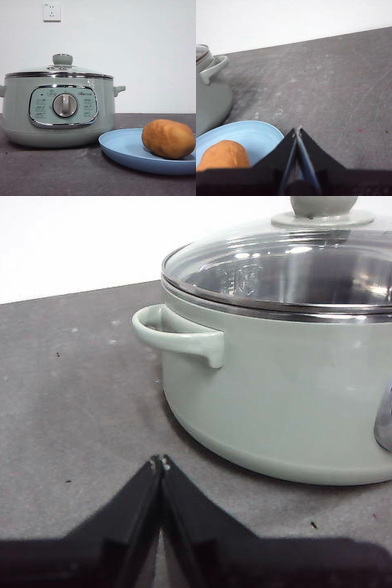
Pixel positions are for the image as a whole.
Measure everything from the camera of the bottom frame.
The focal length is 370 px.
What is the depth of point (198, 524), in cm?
8.4
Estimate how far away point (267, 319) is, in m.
0.201
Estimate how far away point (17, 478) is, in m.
0.304
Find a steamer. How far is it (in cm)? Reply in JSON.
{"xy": [284, 392], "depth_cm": 21.4}
